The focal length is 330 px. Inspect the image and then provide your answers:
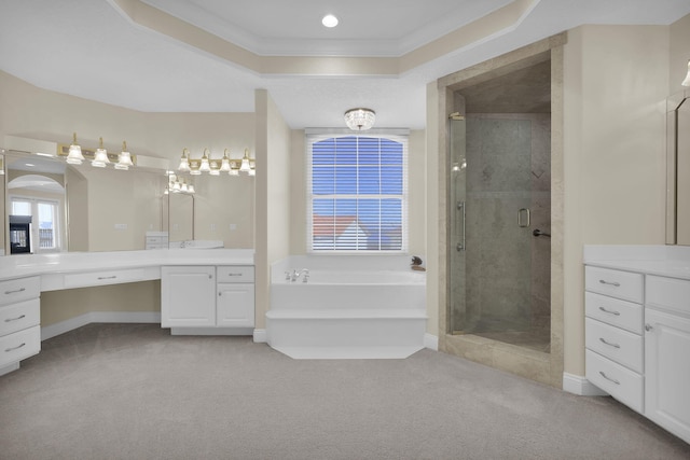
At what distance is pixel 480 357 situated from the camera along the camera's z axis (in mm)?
2697

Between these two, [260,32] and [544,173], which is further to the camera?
[544,173]

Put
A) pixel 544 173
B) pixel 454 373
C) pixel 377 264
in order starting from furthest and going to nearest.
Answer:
pixel 377 264 → pixel 544 173 → pixel 454 373

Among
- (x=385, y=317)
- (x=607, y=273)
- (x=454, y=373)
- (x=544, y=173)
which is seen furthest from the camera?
(x=544, y=173)

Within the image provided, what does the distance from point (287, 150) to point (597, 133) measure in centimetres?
321

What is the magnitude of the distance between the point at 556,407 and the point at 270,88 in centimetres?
341

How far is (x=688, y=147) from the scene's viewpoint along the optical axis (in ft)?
6.77

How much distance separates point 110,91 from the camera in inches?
132

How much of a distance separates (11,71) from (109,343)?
2605 millimetres

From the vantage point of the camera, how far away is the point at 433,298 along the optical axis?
3029 mm

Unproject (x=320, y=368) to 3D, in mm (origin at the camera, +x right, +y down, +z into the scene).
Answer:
(-189, 1086, 2590)

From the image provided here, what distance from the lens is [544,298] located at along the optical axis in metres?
3.51

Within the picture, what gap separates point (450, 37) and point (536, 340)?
2634 mm

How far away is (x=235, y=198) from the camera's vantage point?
381cm

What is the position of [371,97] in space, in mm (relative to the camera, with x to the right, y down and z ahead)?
(272, -1366, 3416)

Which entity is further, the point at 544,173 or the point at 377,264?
the point at 377,264

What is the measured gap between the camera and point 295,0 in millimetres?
2369

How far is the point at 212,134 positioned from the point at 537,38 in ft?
10.9

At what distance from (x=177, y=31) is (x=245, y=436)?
9.11ft

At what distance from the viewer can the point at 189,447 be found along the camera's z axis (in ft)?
5.44

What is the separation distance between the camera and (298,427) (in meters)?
1.83

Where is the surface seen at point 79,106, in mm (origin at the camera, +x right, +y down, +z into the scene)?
(-2810, -1311, 3508)
